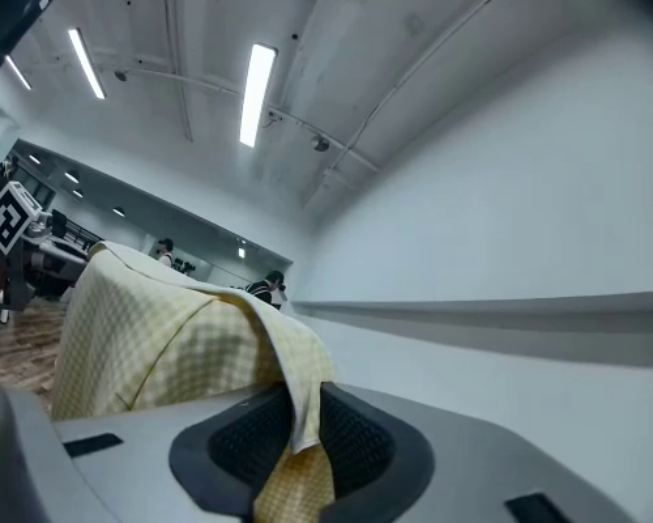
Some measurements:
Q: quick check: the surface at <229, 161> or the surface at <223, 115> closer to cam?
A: Closer: the surface at <223, 115>
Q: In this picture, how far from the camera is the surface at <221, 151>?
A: 3.12 m or so.
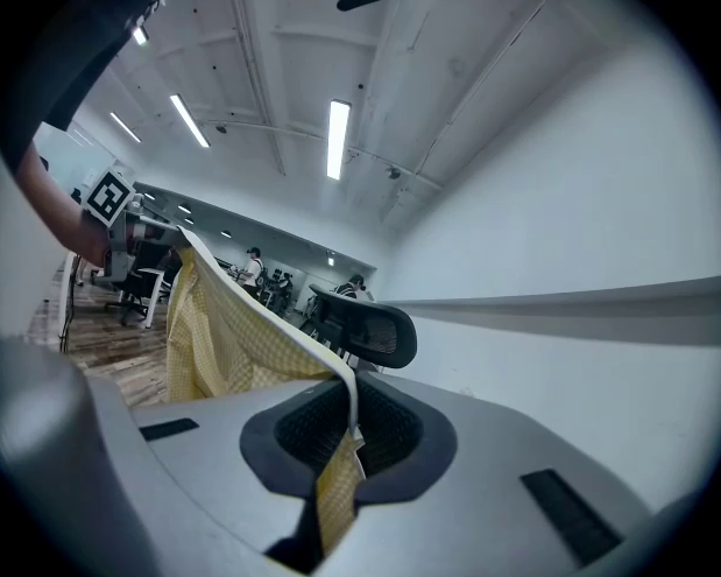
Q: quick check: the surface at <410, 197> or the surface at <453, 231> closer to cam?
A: Closer: the surface at <453, 231>
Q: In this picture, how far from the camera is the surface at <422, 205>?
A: 2.64 m or so.
